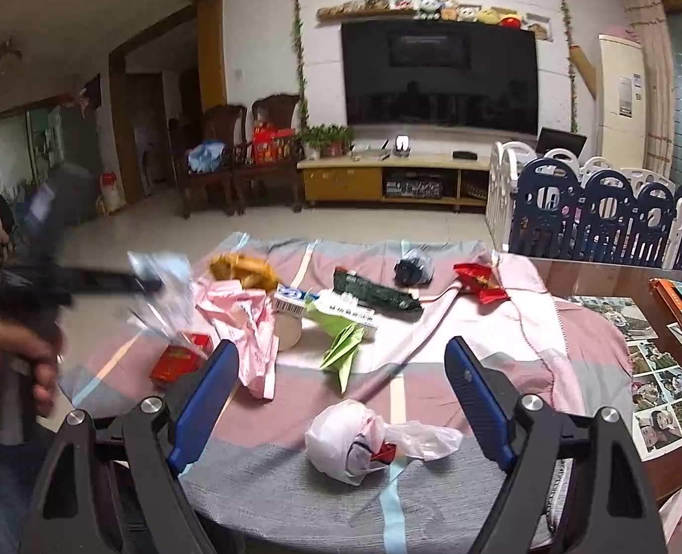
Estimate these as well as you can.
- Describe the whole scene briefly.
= A table covered with a striped cloth in grey, pink and white holds a scattering of crumpled bags and wrappers in several colours. Behind it is a living room with a large television on the wall, a low wooden cabinet, wooden chairs and a blue-and-white plastic fence. Dark gripper jaws with blue pads reach in from the bottom of the view, and part of a hand shows at the left.
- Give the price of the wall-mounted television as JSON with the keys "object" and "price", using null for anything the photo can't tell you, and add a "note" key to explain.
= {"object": "wall-mounted television", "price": null, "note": "The price can't be told from the photo."}
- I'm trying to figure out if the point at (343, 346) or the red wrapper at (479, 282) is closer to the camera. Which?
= point at (343, 346)
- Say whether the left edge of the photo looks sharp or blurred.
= The left edge looks blurred, with a dark object there smeared as if by motion.
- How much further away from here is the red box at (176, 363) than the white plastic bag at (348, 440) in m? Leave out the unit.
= 0.123
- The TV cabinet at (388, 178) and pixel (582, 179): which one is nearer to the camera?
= pixel (582, 179)
